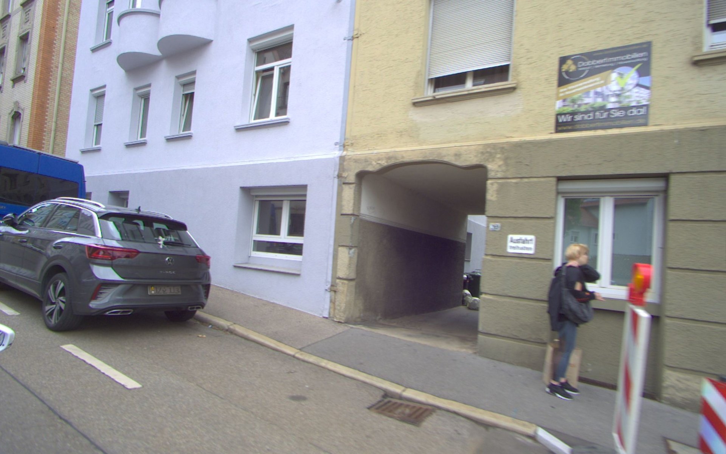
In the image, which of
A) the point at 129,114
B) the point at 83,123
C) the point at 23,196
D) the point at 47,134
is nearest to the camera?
the point at 23,196

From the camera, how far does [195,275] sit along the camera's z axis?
518 cm

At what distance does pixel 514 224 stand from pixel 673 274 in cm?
178

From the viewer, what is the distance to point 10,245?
17.0 ft

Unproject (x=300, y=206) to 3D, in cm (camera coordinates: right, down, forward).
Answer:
(-214, -98, 1241)

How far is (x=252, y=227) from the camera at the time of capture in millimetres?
8248

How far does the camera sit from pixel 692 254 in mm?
4113

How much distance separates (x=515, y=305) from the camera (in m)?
5.00

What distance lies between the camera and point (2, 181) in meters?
6.94

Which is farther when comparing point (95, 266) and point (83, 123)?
point (83, 123)

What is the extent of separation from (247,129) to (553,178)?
613 cm

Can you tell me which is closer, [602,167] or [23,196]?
[602,167]

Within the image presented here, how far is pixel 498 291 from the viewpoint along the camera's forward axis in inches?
202

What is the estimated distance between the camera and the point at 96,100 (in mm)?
12214

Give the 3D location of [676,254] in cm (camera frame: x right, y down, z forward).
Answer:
(350, 18, 419)

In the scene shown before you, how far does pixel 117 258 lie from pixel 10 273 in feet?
6.62

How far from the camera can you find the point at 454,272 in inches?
451

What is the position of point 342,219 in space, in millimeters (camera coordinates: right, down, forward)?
(-393, -296, 6524)

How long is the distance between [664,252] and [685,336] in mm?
952

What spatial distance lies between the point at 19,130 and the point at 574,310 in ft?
69.7

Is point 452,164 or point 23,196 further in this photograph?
point 23,196

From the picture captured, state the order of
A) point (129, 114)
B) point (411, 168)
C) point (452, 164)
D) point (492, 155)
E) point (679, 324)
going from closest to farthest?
point (679, 324) < point (492, 155) < point (452, 164) < point (411, 168) < point (129, 114)

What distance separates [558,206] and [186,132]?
8815mm
